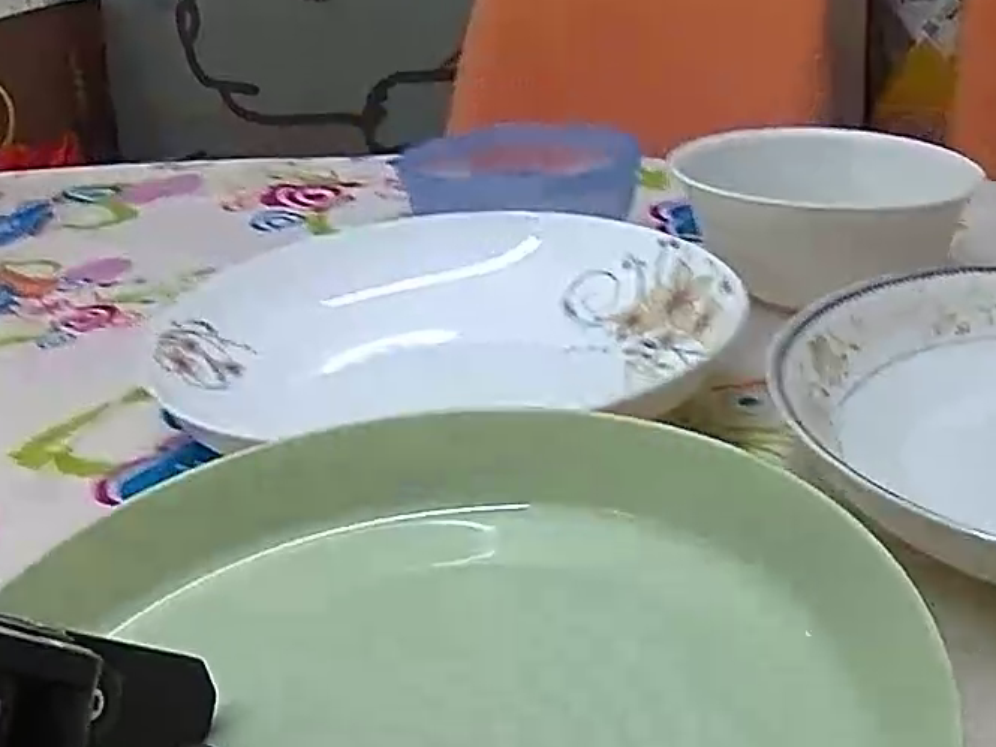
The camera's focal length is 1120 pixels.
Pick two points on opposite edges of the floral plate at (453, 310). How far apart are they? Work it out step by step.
Real size ~ 18.0 cm
Edges: (153, 347), (747, 297)
Apparent size = sqrt((747 - 153)**2 + (347 - 297)**2) = 596 px
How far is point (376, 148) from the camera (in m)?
1.661
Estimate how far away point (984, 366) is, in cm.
33.0
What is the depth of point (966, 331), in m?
0.335
